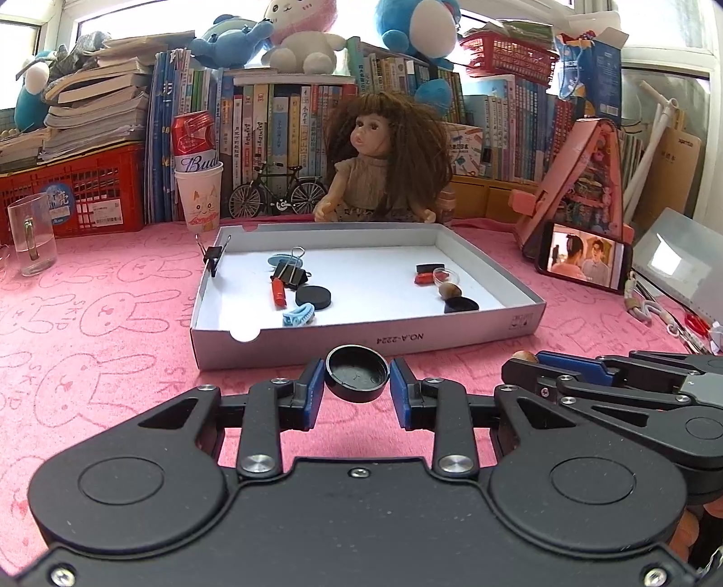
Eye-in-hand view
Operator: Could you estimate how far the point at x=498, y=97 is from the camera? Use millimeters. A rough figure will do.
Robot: 546
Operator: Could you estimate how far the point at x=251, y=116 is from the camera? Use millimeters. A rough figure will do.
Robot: 500
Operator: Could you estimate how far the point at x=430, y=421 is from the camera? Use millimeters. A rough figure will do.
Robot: 102
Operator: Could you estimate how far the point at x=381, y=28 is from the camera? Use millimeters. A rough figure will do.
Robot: 500
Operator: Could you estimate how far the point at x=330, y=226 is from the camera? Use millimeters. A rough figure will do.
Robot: 430
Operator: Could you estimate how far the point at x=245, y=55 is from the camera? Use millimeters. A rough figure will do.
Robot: 471
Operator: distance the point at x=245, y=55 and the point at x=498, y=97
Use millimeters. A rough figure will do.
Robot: 481
